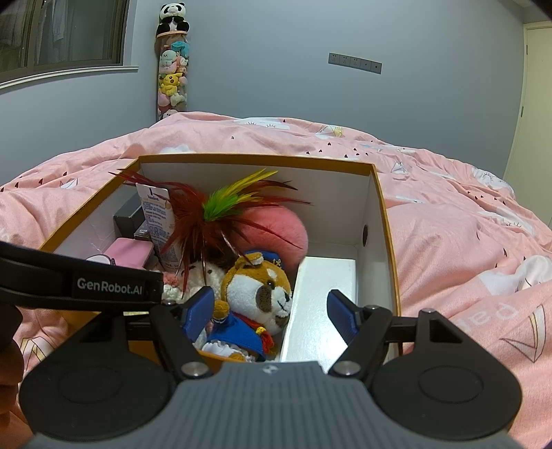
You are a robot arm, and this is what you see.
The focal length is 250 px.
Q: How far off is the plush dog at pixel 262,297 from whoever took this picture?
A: Around 19.5 cm.
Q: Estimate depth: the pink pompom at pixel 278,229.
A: Its depth is about 25.0 cm.
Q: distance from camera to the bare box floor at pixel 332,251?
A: About 30.8 cm from the camera.
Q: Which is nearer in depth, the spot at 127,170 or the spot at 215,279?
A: The nearer one is the spot at 215,279.
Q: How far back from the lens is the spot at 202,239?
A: Close to 24.6 cm.
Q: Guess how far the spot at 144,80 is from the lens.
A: Its depth is about 166.3 cm.
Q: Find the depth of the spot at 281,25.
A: It's 156.9 cm away.
